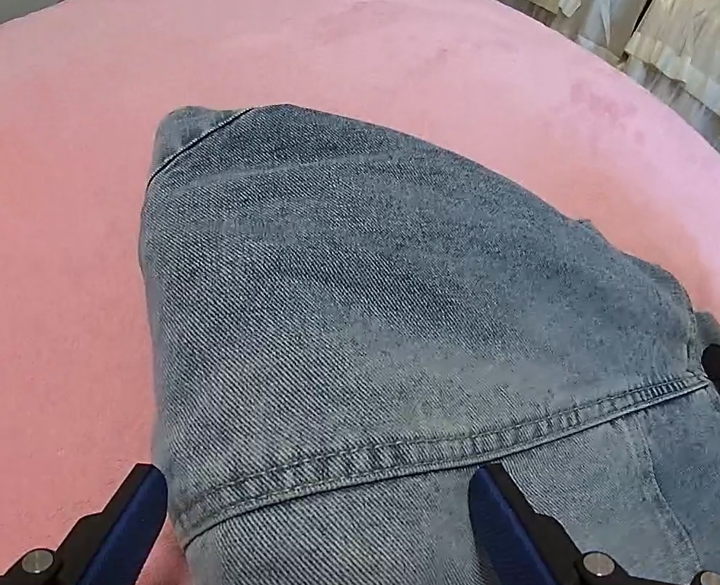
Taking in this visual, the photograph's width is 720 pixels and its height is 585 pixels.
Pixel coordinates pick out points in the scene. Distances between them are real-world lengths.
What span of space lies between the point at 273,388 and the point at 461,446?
0.050m

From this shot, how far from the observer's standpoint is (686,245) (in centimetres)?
25.9

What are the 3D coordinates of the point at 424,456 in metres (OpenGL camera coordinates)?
(0.016, -0.039, -0.102)

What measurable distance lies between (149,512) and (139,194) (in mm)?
190

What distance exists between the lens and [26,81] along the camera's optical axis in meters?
0.378

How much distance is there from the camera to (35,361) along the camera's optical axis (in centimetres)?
14.9

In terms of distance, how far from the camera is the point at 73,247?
0.194 metres

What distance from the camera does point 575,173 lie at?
0.292 metres

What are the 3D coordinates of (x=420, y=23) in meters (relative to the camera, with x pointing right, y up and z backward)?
(0.089, 0.362, -0.521)

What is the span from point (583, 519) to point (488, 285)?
0.080 metres

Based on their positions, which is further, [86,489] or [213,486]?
[86,489]

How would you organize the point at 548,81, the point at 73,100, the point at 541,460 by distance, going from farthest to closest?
the point at 548,81 > the point at 73,100 > the point at 541,460

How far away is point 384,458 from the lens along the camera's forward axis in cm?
9.9

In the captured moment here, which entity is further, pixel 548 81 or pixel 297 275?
pixel 548 81

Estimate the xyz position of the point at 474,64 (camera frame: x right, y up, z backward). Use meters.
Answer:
(0.125, 0.243, -0.421)

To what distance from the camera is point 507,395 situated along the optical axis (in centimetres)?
12.3

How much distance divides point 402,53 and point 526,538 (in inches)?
17.78

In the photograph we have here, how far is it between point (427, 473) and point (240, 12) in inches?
24.92

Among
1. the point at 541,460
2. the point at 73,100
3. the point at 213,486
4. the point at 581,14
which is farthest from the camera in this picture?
the point at 581,14

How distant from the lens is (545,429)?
0.122 metres

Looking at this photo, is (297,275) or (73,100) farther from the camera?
(73,100)

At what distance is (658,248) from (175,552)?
310mm

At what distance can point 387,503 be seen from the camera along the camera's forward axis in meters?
0.093
